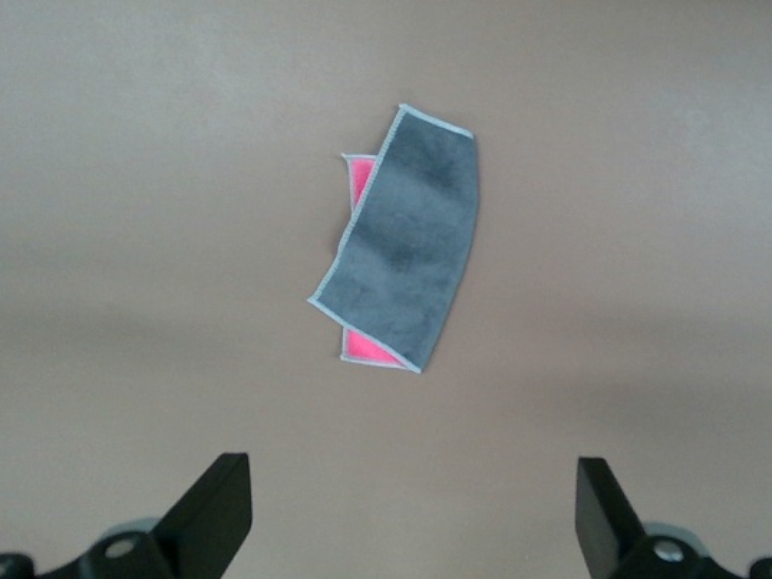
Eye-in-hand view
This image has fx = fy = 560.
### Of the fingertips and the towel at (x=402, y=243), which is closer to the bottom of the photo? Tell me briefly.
The fingertips are closer to the bottom edge than the towel at (x=402, y=243).

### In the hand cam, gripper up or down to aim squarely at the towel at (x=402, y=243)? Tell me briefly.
Up, toward the towel.

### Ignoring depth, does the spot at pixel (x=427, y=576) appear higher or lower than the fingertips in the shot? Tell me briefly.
The spot at pixel (x=427, y=576) is lower in the shot.

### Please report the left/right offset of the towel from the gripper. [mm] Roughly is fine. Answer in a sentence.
That's 39 mm to the left.

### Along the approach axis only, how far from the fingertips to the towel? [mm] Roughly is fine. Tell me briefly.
408 mm in the pointing direction.

